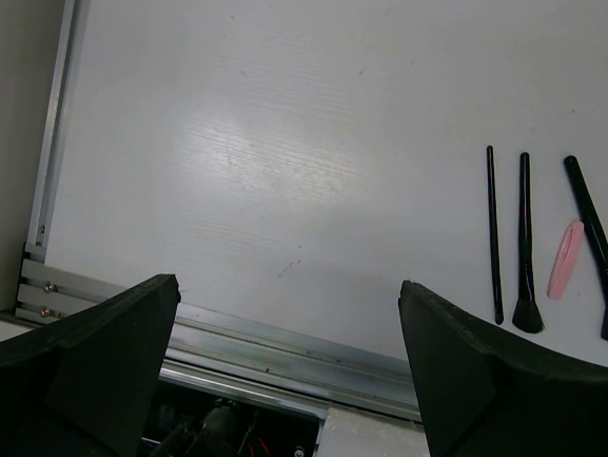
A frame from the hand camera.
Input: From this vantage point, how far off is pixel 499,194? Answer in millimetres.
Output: 406 mm
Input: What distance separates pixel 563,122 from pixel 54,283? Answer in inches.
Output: 22 in
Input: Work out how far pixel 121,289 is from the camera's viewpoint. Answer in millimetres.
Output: 446 mm
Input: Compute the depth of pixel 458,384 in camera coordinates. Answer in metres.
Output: 0.09 m
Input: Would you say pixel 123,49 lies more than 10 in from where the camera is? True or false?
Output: True
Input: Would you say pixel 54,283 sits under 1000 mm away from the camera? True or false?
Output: True
